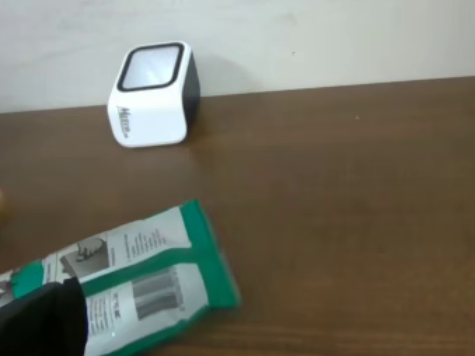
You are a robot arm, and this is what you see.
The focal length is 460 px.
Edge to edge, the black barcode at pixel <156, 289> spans 1.1 in.
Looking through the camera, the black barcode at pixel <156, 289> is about 12.4 in away.
